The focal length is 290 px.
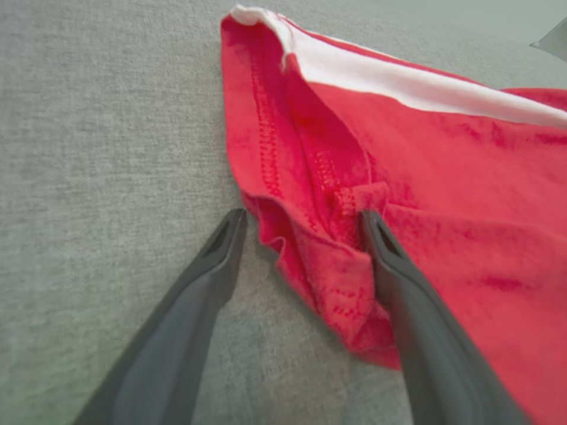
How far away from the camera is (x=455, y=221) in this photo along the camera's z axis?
11.0 cm

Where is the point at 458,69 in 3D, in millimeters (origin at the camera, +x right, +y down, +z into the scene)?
(133, -108, 207)

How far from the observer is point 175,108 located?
107mm

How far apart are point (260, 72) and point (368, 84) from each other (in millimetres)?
51

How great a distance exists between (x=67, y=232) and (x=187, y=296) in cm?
3.9

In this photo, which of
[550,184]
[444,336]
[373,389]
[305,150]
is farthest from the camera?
[550,184]

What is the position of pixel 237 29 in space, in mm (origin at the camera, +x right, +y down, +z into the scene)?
(-21, -83, 127)

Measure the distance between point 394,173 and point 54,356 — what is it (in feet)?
0.40

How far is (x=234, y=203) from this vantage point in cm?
10.0

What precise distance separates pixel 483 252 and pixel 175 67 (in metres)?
0.14

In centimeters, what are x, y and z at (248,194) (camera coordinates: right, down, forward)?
(-1.1, -0.6, 9.7)

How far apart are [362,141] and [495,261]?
0.07 meters

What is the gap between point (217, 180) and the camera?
100mm

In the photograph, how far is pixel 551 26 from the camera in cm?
74.2

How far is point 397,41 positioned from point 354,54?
98 millimetres

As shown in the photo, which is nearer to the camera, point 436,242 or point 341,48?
point 436,242

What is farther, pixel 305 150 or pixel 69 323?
pixel 305 150

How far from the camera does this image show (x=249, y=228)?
99mm

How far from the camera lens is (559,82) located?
294 mm

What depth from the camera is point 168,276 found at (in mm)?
82

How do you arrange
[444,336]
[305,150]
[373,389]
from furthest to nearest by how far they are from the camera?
[305,150]
[373,389]
[444,336]

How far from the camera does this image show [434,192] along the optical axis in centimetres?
12.1
